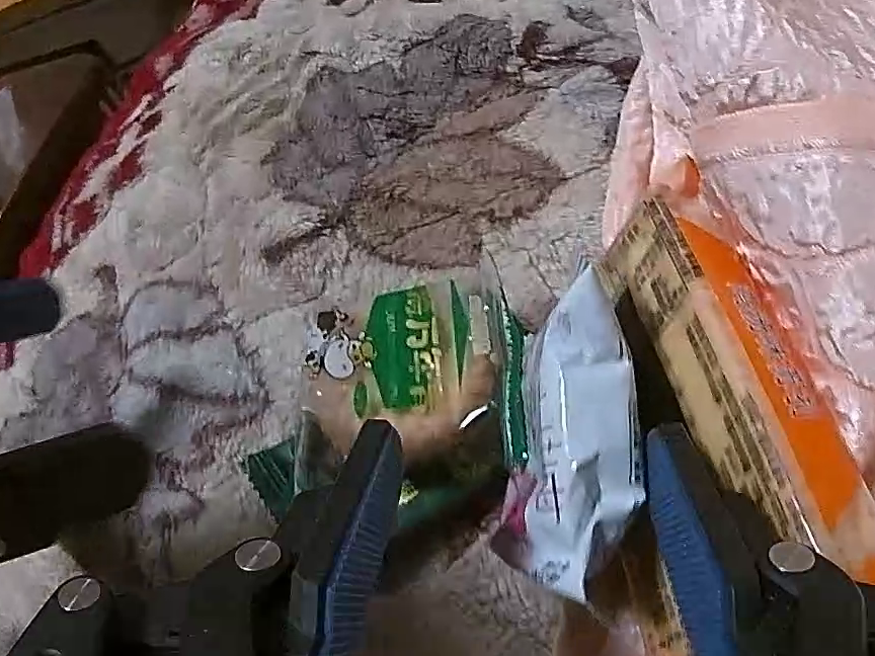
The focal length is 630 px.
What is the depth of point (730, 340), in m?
0.122
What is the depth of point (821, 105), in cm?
11.1
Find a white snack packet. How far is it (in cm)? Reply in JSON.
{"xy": [579, 430], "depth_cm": 11.6}
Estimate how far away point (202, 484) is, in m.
0.174
